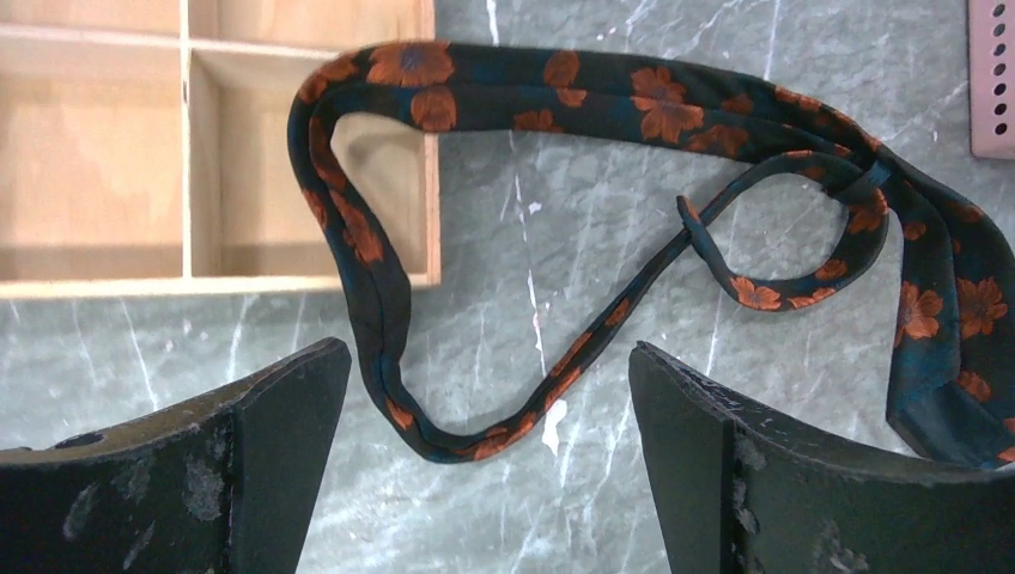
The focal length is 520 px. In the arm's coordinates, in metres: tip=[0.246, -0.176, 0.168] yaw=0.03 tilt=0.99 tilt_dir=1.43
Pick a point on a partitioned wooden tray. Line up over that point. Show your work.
Partitioned wooden tray: pixel (153, 208)
Spot straight below the gripper: (426, 340)
Gap right in the picture: about -0.144 m
Gap up in the picture: about 0.066 m
Picture right, in the arm's axes = (cos(yaw), sin(yaw)) = (cos(0.03), sin(0.03)) = (1.000, 0.030)
Picture up, in the arm's axes = (-sin(yaw), cos(yaw)) = (-0.030, 1.000)
Move = gap right * picture right + gap up * picture up = -0.144 * (1.000, 0.030) + 0.066 * (-0.030, 1.000) = (-0.146, 0.062) m
Goal = tip + move = (0.246, -0.176) + (-0.146, 0.062) = (0.100, -0.114) m
Length of the move = sqrt((-0.146)^2 + 0.062^2) = 0.159 m
Lined up already (within 0.02 m)? 0.159 >= 0.02, so no
